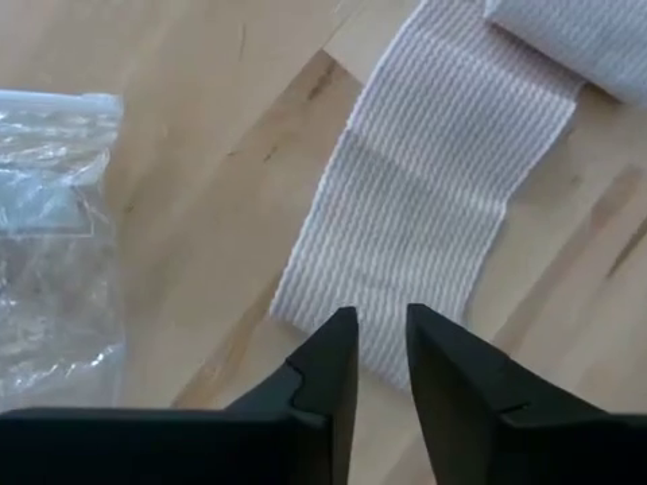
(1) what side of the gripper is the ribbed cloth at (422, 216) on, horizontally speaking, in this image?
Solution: right
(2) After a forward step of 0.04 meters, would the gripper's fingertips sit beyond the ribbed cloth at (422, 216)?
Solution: No.
